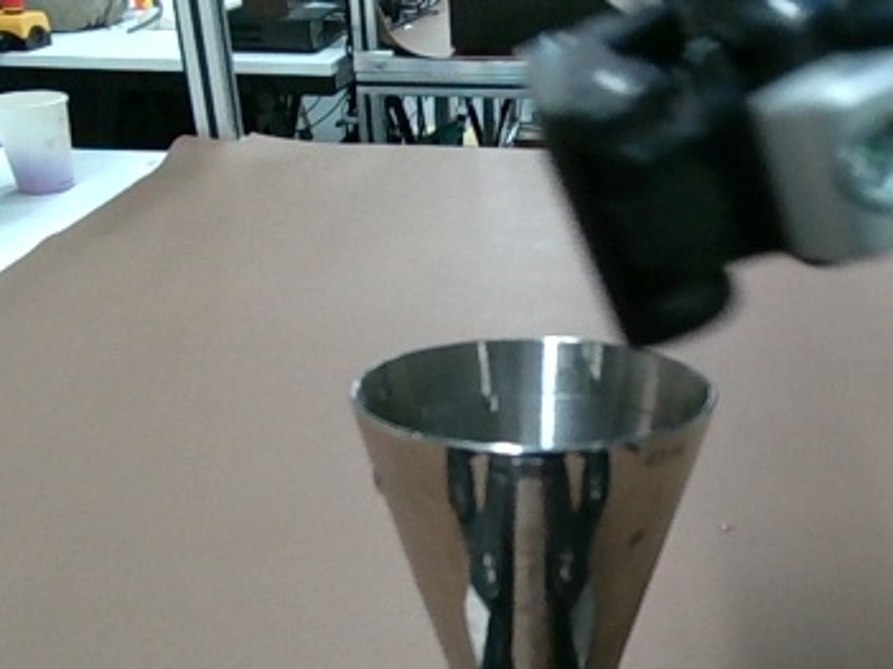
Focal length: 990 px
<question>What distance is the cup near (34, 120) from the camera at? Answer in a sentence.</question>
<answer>The cup near (34, 120) appears at a camera distance of 0.955 m.</answer>
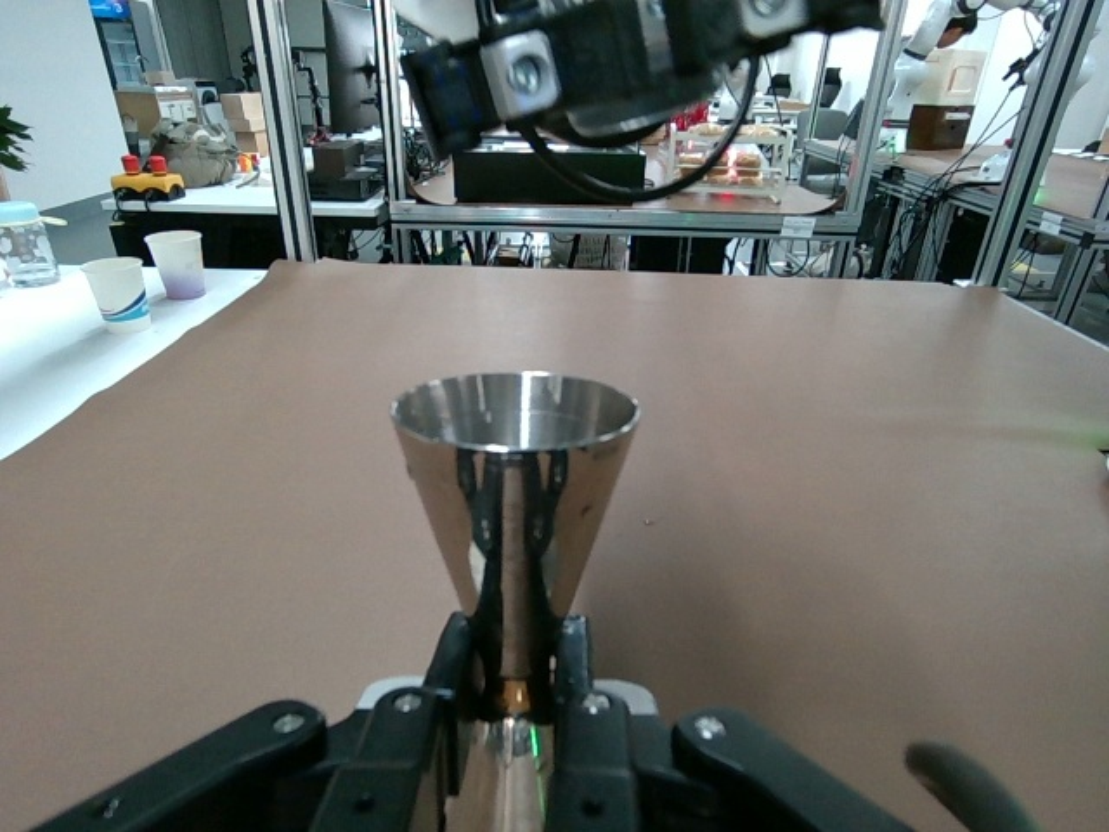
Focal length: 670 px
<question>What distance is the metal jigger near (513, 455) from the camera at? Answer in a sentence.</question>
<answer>The metal jigger near (513, 455) appears at a camera distance of 0.105 m.</answer>
